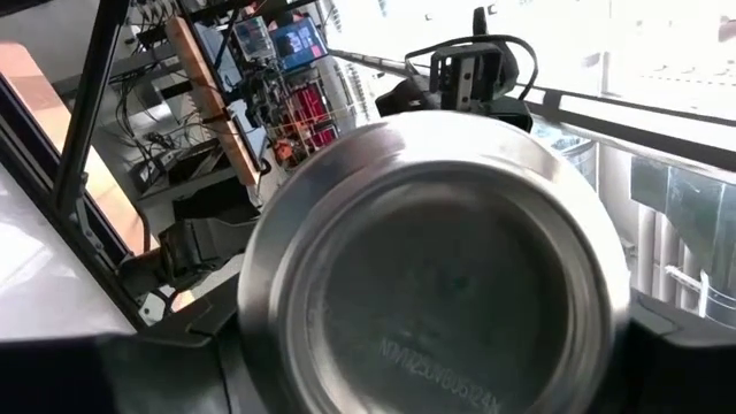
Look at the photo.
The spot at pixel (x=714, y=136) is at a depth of 1.3 m.
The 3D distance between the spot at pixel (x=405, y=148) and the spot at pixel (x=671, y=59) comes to 2.9 m.
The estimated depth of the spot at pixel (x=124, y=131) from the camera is 1.9 m.
